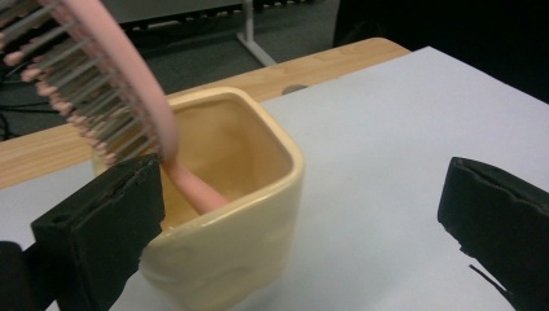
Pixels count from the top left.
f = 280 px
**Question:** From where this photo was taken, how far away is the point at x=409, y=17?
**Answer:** 109.9 centimetres

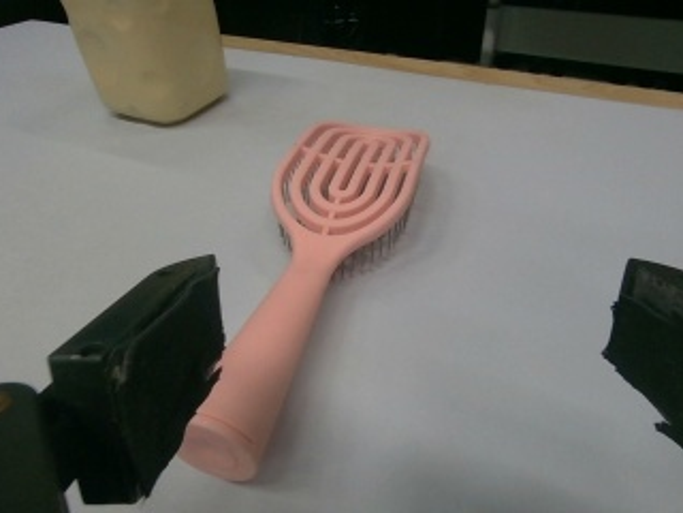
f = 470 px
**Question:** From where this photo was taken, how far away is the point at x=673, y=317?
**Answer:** 7.2 centimetres

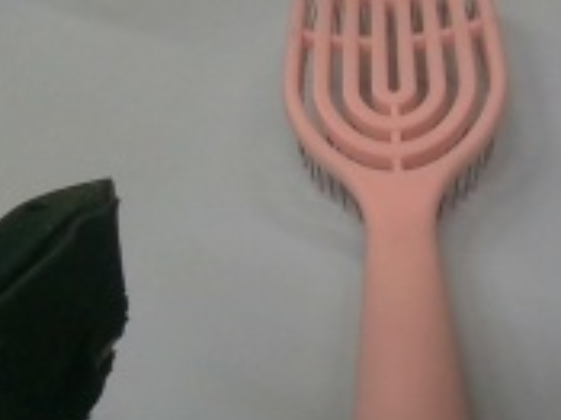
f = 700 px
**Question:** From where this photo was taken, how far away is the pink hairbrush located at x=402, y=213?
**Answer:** 20.0 centimetres

